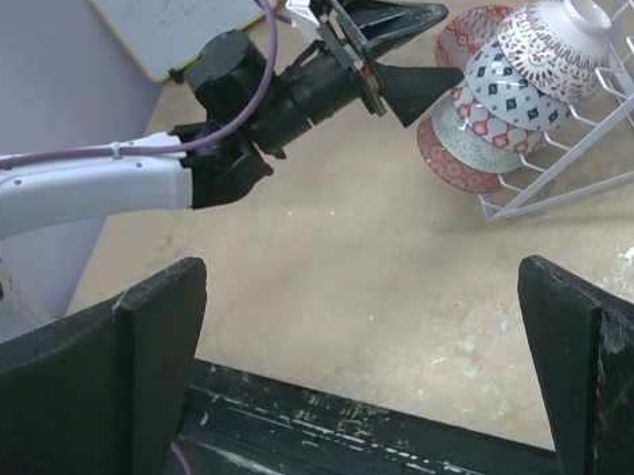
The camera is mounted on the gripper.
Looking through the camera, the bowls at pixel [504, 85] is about 46.3 cm away.
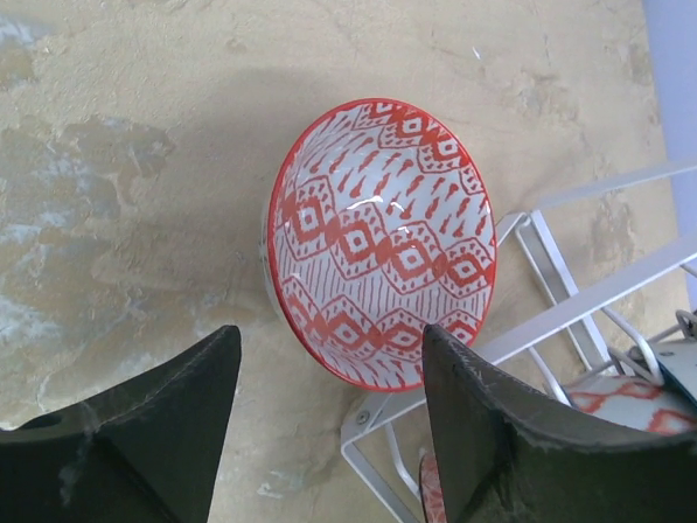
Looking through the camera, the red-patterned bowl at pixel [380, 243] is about 23.5 cm away.
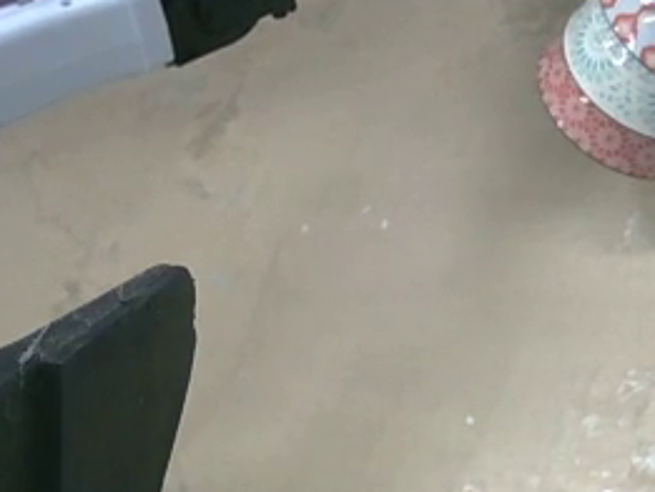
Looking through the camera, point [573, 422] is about 59.8 cm away.
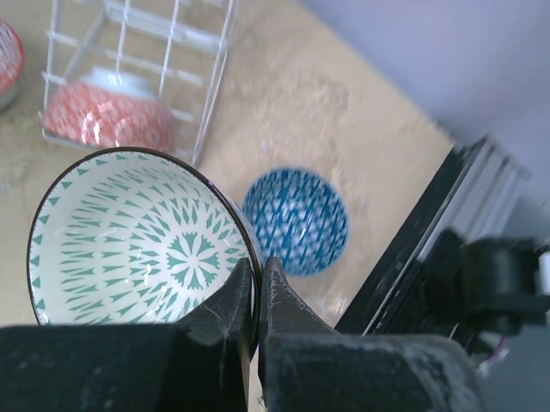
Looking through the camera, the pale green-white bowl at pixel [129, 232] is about 18.2 cm away.
